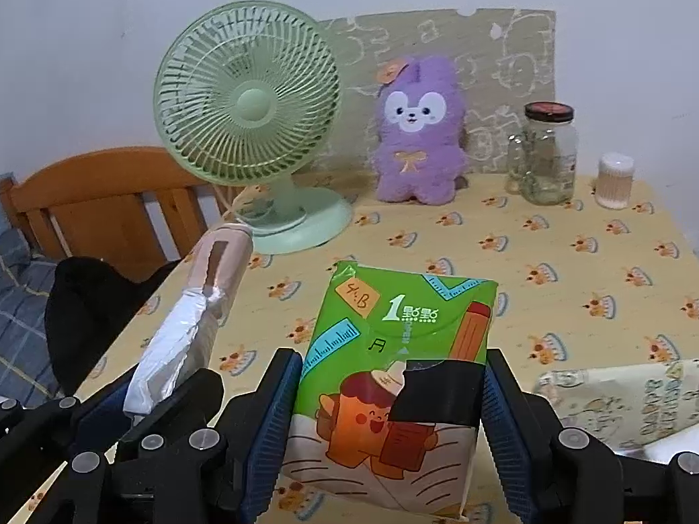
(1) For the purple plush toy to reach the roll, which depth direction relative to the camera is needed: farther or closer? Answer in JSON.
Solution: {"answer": "closer"}
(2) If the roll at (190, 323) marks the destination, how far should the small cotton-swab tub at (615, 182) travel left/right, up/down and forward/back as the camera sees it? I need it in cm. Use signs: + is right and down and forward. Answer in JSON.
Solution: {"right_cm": -40.0, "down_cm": 12.9, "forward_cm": -39.4}
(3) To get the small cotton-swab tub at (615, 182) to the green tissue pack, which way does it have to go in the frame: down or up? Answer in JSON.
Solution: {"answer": "down"}
